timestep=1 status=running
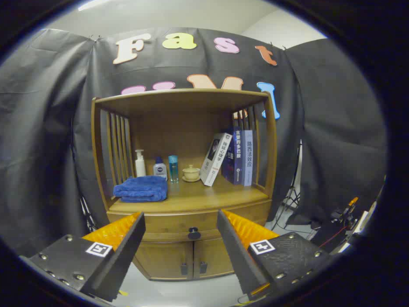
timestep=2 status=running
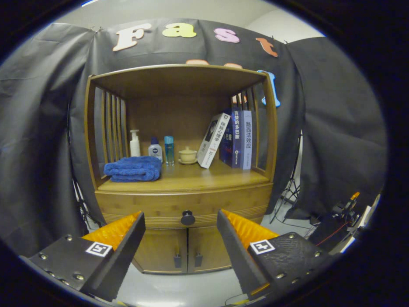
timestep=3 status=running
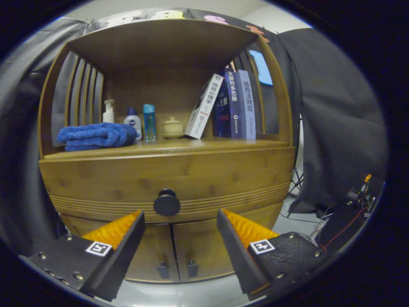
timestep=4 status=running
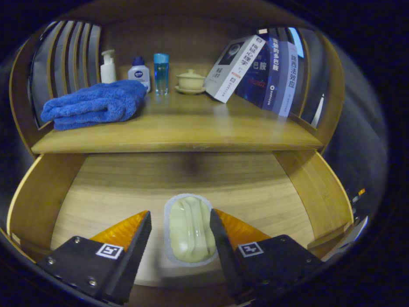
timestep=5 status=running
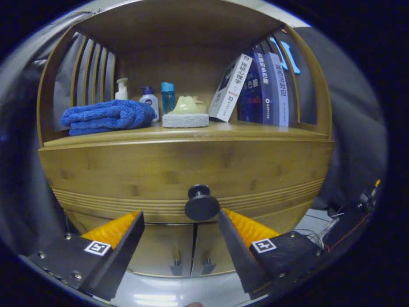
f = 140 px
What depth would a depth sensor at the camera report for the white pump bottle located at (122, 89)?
36.7cm.

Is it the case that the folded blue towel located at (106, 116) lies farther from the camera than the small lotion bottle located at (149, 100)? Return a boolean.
False

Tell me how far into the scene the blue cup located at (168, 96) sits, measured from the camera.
39.0cm.

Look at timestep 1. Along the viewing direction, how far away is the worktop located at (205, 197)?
47.6cm.

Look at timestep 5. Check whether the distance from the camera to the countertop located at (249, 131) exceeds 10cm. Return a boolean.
True

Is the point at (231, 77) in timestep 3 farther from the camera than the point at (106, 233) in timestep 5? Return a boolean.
True

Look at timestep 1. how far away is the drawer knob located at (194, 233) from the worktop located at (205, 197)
15.3cm.

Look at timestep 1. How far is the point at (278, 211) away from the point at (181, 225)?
127.5cm.

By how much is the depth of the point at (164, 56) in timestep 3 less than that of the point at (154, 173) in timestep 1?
22.3cm.

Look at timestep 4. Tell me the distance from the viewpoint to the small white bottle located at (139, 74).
30.3cm.

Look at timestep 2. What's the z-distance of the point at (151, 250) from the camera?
37.3cm.

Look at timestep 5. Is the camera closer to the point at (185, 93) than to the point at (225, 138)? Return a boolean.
False

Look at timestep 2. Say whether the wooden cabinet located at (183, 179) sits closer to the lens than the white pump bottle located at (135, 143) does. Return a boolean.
True

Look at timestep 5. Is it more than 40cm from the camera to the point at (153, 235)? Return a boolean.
False

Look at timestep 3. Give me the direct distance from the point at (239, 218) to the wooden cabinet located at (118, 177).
18.3cm.

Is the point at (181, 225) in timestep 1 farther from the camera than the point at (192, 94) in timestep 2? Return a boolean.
False

